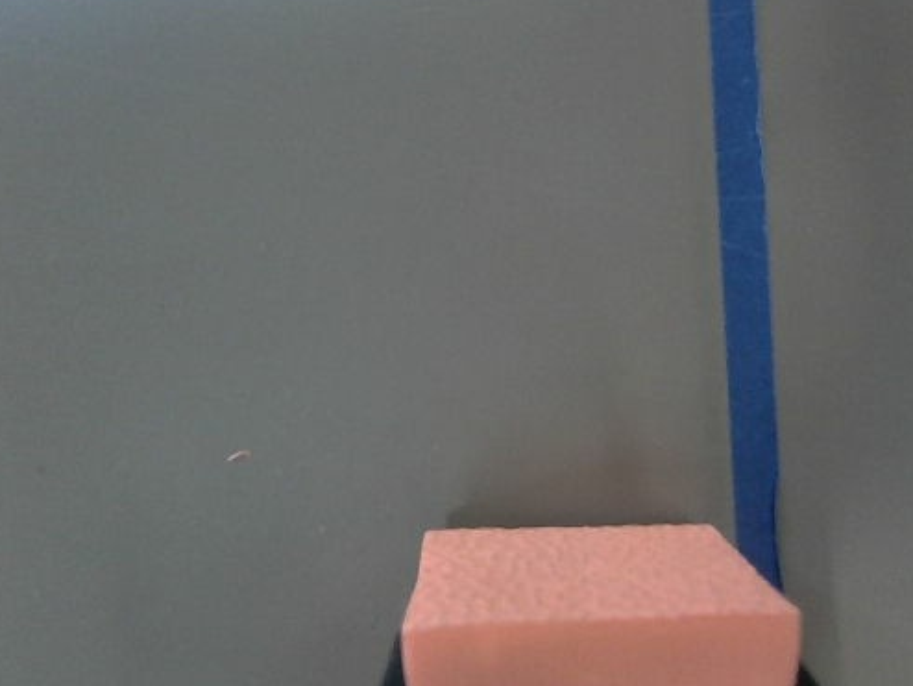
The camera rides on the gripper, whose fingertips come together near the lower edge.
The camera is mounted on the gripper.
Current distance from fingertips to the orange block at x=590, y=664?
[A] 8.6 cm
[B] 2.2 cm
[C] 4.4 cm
C
